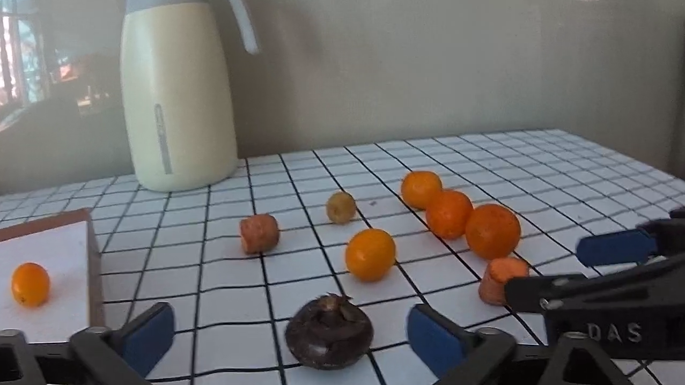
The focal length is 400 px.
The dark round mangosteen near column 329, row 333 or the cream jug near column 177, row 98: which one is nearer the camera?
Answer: The dark round mangosteen.
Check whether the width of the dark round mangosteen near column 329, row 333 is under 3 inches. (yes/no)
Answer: Yes.
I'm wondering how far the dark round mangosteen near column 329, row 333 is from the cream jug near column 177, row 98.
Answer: ~12.7 inches.
